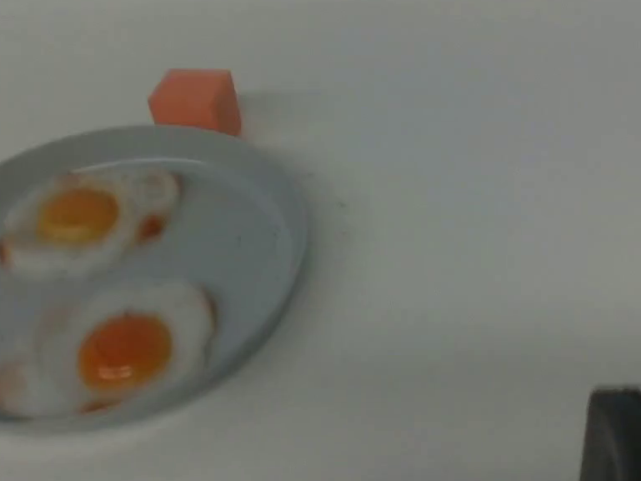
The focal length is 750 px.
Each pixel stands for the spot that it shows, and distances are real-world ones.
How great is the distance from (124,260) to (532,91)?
0.238 meters

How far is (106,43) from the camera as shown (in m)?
0.524

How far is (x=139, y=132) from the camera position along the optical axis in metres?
0.395

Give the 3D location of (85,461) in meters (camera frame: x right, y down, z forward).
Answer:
(-0.083, 0.078, 0.269)

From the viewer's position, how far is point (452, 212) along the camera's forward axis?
1.139 ft

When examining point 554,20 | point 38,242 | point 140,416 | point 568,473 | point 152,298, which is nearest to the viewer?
point 568,473

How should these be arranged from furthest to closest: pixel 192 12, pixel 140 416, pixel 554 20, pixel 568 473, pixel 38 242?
pixel 192 12, pixel 554 20, pixel 38 242, pixel 140 416, pixel 568 473

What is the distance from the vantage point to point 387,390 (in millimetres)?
275

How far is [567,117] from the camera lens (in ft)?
1.293

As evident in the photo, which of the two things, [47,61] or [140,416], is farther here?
[47,61]

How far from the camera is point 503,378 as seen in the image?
0.273 meters

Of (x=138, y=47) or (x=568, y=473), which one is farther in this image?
(x=138, y=47)

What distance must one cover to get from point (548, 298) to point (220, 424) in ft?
0.449

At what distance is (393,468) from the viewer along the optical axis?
0.822 feet

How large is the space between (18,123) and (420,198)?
248 mm

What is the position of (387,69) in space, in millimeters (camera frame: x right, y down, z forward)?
(40, -102, 455)

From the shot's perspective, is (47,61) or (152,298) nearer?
(152,298)

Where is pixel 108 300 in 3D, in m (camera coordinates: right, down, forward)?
(-0.085, 0.024, 0.309)

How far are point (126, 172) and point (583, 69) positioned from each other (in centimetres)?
25.9

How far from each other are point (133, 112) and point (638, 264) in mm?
291

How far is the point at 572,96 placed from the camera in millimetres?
409

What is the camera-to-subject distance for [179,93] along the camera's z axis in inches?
15.35

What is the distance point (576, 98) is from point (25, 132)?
31.1 cm
